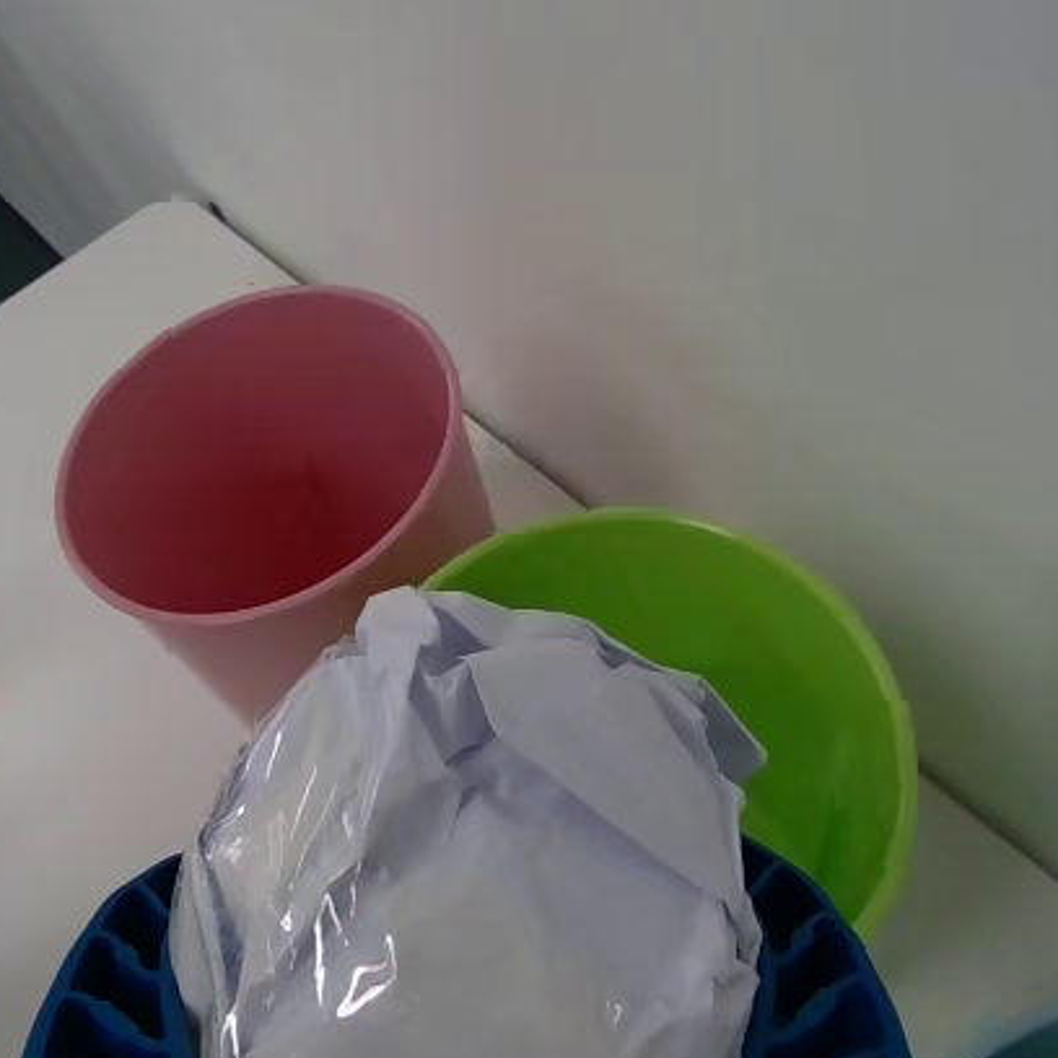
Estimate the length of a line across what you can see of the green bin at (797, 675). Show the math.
Real size ≈ 14.3 cm
Opposite edges: (548, 521), (914, 819)
Apparent size = √((914 - 548)² + (819 - 521)²) = 472 px
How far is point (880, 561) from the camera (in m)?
0.414
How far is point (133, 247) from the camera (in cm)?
87.6
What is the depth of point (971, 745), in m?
0.447
